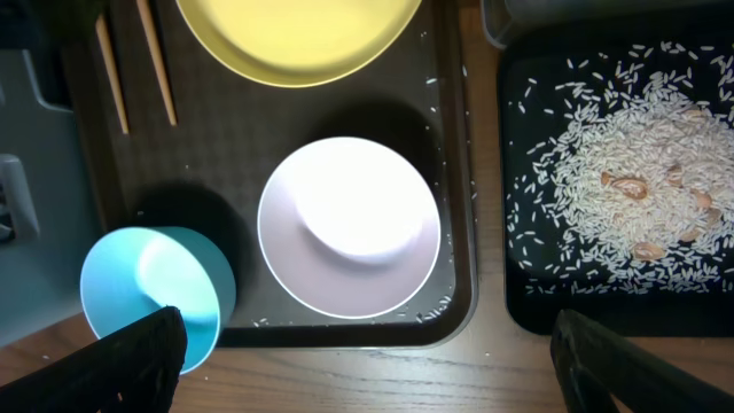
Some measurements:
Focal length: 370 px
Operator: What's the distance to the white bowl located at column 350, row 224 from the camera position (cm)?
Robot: 28cm.
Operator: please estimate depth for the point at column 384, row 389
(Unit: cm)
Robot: 31cm.
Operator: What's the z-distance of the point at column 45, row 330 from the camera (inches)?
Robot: 14in.
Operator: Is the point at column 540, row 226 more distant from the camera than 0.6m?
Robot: No.
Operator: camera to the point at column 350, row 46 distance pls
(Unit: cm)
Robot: 26cm.
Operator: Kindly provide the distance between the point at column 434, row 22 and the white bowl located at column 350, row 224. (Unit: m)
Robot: 0.15m.
